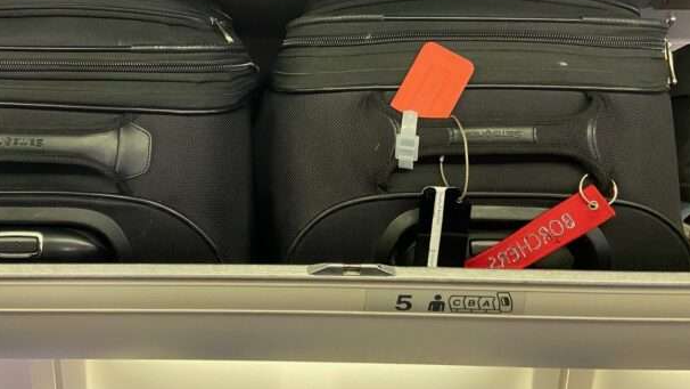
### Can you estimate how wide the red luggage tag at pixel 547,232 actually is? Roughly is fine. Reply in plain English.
Width-wise, the red luggage tag at pixel 547,232 comes in at 3 cm.

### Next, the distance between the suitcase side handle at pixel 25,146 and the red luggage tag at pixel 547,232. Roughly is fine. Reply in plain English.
The suitcase side handle at pixel 25,146 and the red luggage tag at pixel 547,232 are 45 cm apart.

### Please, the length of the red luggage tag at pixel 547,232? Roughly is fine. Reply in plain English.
Measured along its longest side, the red luggage tag at pixel 547,232 is about 13 cm.

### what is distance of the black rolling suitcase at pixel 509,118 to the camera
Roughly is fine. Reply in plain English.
Measured from the camera, the black rolling suitcase at pixel 509,118 is 84 cm away.

